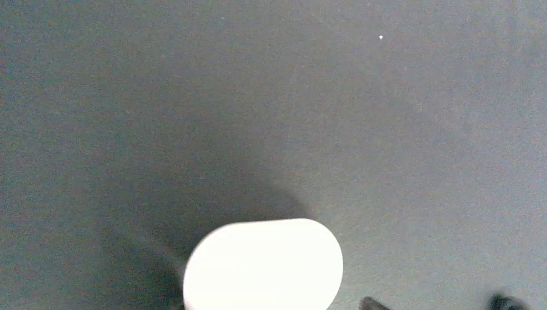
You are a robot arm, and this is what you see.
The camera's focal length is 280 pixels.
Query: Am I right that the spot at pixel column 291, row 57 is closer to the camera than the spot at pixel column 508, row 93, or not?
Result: Yes
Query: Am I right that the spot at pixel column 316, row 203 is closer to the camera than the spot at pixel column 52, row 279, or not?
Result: No
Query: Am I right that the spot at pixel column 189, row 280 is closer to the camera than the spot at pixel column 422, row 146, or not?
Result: Yes
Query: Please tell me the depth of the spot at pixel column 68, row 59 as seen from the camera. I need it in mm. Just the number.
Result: 93
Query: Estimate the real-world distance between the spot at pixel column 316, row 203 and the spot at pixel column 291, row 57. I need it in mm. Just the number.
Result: 69
